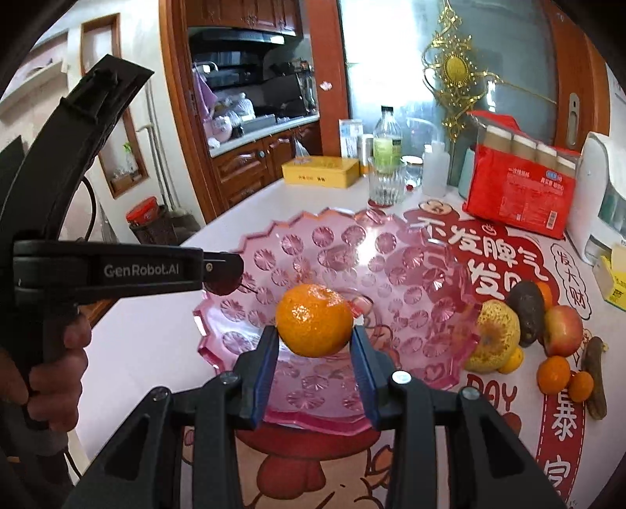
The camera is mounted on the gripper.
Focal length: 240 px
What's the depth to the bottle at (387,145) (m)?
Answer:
0.492 m
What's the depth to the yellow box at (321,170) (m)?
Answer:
0.548 m
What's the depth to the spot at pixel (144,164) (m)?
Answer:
1.122 m
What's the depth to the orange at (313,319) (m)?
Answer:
0.108 m
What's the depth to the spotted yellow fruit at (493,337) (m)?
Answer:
0.162 m
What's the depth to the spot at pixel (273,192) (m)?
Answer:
0.568 m
